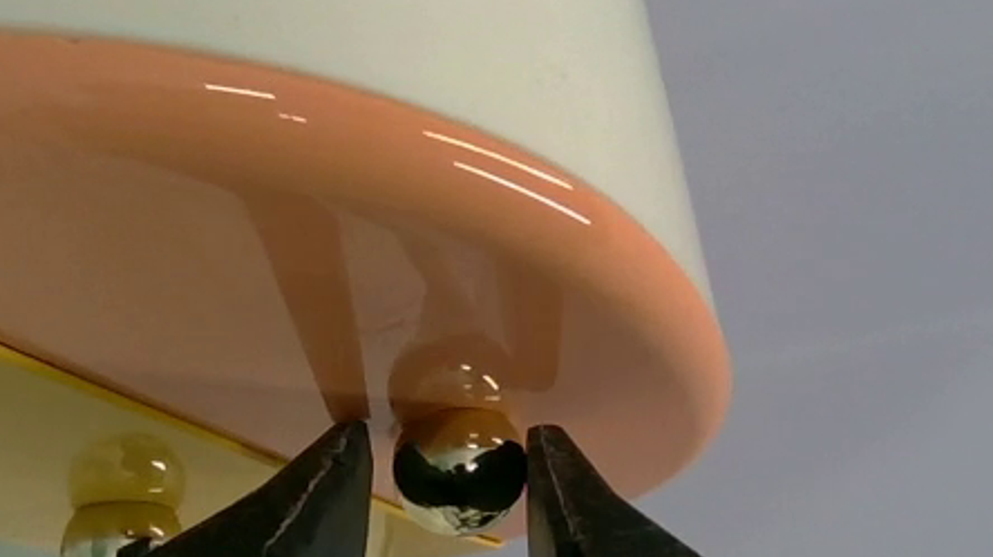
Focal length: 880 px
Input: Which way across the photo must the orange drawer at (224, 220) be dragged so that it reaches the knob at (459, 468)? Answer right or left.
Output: Right.
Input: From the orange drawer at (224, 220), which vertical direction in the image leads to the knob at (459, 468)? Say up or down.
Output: Down.
